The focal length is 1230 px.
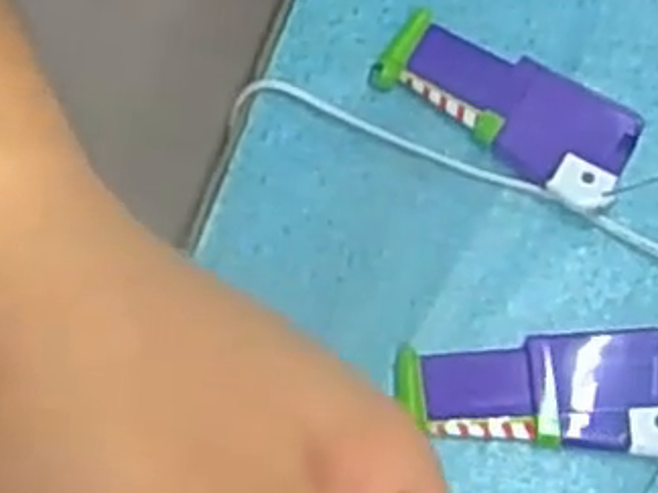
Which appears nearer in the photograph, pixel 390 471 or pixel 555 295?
pixel 390 471

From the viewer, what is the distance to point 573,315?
0.521m

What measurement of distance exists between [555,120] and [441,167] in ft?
0.177

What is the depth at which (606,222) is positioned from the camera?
52.9 centimetres

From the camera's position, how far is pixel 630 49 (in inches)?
21.98

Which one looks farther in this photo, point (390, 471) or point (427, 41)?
point (427, 41)

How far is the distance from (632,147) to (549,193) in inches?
1.70

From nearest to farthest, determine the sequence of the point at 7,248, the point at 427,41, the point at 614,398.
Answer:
the point at 7,248
the point at 614,398
the point at 427,41

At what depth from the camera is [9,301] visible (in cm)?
18.3

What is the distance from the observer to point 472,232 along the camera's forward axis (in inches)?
21.09

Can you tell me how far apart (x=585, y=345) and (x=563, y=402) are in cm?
2.6

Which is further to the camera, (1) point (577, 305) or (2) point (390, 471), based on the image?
(1) point (577, 305)

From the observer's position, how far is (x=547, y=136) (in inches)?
20.90

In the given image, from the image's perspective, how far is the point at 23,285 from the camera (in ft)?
0.606

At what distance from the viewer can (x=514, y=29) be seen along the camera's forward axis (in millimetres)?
561

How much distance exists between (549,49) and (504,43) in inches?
0.82

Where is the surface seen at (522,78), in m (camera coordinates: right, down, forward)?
(0.086, -0.075, 0.544)

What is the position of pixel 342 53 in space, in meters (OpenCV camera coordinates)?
(0.006, -0.088, 0.564)

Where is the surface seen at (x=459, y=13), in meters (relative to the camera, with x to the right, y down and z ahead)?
(0.060, -0.108, 0.566)

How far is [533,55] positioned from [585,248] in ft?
0.306

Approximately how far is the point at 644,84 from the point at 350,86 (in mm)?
134

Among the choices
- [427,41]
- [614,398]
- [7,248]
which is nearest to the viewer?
[7,248]

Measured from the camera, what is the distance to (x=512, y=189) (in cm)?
53.7
